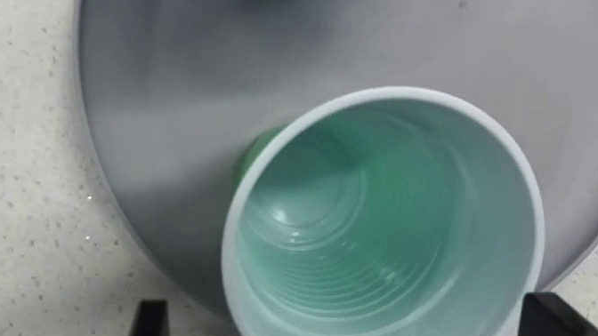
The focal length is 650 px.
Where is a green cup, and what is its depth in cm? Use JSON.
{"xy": [383, 245], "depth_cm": 26.6}
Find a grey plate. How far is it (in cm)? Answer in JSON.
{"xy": [514, 21], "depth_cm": 29.0}
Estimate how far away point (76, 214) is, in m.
0.291
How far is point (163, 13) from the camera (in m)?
0.271
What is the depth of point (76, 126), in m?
0.282
